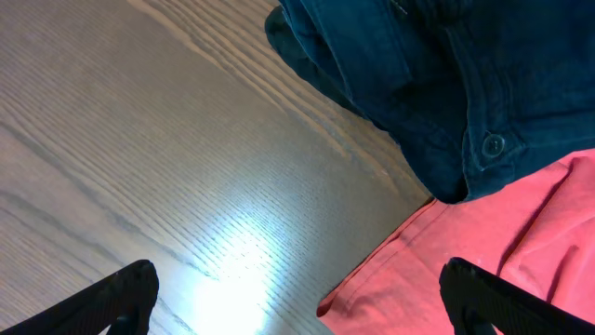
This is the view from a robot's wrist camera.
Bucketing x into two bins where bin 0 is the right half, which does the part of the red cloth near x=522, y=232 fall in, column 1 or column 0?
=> Column 0
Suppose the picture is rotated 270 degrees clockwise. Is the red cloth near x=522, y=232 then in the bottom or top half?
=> Top
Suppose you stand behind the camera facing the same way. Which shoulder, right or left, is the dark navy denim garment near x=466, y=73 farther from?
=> Left
